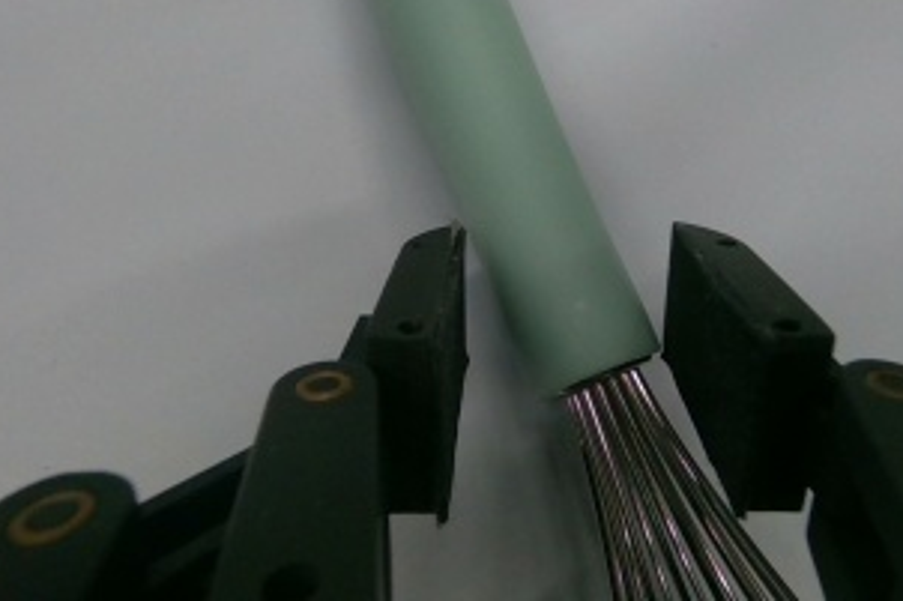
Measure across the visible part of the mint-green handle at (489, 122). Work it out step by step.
True span ~ 2.1 cm
Endpoints: (435, 146), (545, 98)
Span in the image = sqrt((545 - 435)**2 + (146 - 98)**2) = 120 px
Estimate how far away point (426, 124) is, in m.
0.120
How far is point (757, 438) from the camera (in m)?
0.073
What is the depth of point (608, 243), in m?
0.107
